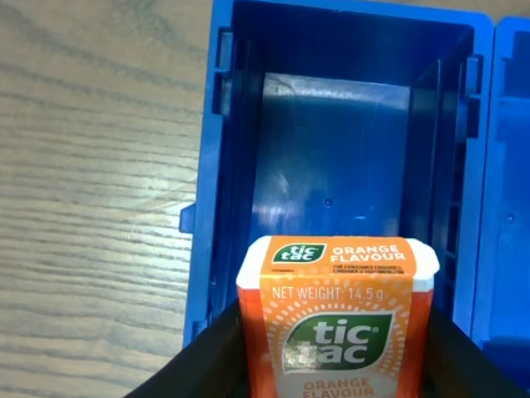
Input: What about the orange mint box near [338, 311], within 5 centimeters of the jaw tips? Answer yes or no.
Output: yes
